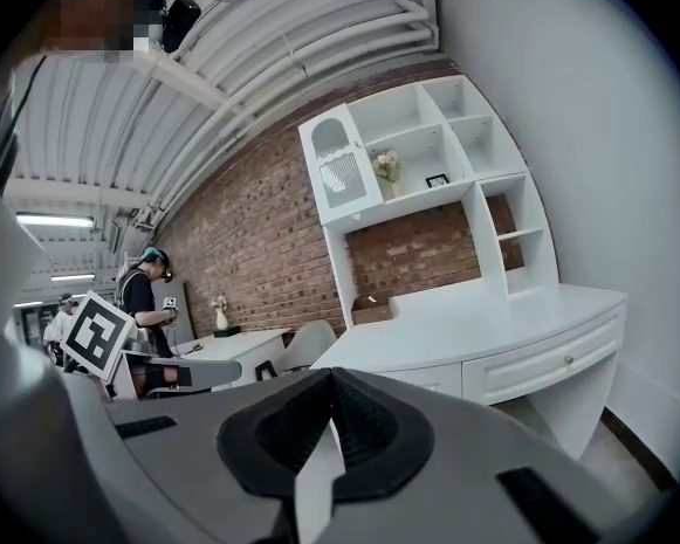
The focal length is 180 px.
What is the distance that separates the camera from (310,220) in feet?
3.99

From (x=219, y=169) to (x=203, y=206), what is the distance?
0.48 meters

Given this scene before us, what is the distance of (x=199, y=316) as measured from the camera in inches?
69.15

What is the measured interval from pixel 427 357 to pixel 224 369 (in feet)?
1.38

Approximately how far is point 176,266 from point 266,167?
1996mm

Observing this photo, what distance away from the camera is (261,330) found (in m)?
1.39

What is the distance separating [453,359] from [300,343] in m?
0.92

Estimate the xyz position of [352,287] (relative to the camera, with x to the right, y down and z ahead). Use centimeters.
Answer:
(7.4, 8.7, 101.3)

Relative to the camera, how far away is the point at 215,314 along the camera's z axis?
162.5 centimetres

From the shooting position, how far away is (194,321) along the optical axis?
1803 mm

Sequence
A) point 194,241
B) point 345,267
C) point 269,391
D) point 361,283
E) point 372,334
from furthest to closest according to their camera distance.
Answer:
point 194,241 > point 361,283 > point 345,267 > point 372,334 > point 269,391

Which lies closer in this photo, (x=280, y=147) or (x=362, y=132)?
(x=362, y=132)

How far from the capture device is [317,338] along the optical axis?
1.04 meters

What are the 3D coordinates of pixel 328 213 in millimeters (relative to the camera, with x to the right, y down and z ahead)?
(-54, -276, 815)

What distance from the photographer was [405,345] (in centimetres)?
48.1

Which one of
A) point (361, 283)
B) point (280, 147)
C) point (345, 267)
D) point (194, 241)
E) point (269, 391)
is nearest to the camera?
point (269, 391)

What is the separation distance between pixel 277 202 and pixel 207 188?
121.6 centimetres

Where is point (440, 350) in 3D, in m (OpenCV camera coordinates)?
(0.257, 0.195, 0.393)

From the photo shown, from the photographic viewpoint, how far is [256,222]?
139.1 centimetres

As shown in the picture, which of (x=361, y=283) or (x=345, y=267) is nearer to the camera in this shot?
(x=345, y=267)

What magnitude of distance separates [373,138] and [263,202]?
0.97m

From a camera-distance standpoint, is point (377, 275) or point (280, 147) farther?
point (280, 147)

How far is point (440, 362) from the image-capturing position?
353 mm
